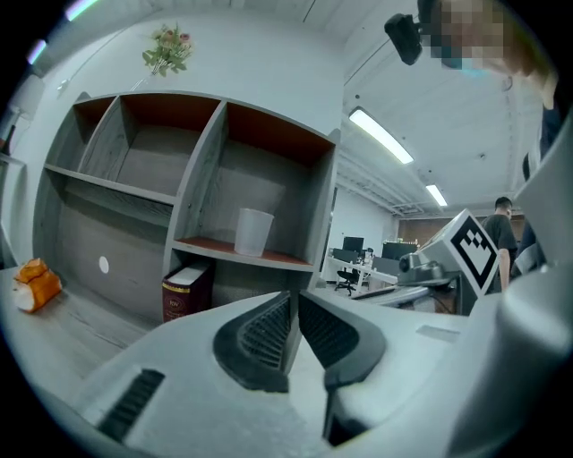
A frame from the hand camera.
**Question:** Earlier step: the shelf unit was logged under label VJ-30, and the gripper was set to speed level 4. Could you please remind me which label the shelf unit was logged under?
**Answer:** The shelf unit was logged under label VJ-30.

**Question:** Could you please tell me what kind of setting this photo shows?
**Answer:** It shows an indoor, office-like room with a grey shelf unit in the foreground and desks in the background.

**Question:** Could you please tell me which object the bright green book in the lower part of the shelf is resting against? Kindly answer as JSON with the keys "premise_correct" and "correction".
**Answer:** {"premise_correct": false, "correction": "The book in the lower part of the shelf is dark red, not bright green."}

**Question:** From the camera, how far is the cup at (252, 232)? (Unit: inches) Tell me briefly.
**Answer:** It's about 8.7 inches away.

**Question:** Going by depth from the camera, is pixel (203, 222) the nearer one relative to pixel (200, 190)? Answer yes or no.
**Answer:** no

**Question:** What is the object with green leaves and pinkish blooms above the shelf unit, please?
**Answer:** A bunch of flowers

